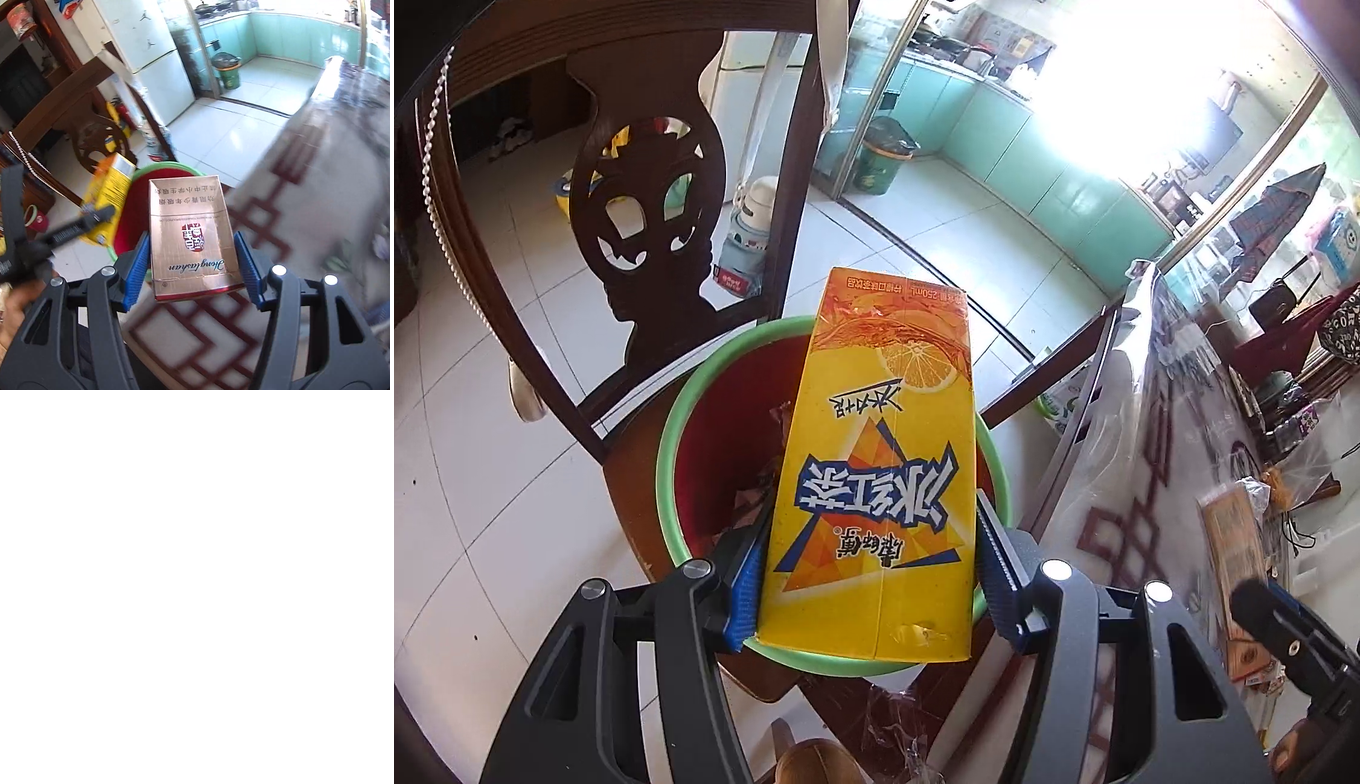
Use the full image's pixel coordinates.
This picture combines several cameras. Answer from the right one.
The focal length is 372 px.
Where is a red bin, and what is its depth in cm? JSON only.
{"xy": [709, 442], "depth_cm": 26.2}
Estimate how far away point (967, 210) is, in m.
1.975
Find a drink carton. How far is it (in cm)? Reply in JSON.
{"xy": [877, 482], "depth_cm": 9.7}
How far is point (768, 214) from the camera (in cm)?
42.0
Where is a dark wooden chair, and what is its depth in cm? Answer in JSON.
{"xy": [635, 198], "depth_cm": 24.2}
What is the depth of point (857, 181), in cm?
161.4
